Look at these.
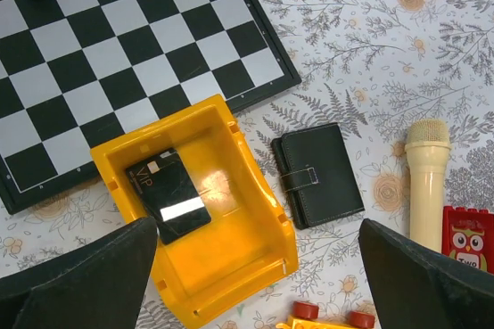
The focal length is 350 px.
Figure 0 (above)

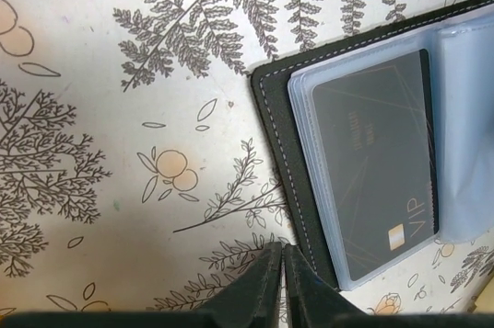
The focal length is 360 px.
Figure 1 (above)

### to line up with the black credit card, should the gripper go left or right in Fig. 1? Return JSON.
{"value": "right"}

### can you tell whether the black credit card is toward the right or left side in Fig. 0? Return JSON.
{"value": "left"}

